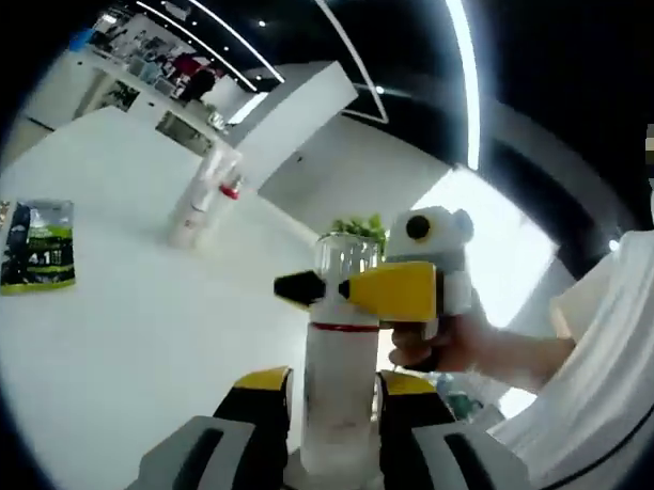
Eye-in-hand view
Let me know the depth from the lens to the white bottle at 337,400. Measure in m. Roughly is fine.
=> 0.08 m
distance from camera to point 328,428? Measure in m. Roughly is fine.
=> 0.08 m
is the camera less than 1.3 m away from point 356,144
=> no
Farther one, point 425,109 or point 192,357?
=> point 425,109
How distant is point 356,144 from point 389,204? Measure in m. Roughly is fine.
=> 1.20 m
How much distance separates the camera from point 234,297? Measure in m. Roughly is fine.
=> 0.36 m
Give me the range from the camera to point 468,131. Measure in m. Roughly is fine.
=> 1.74 m
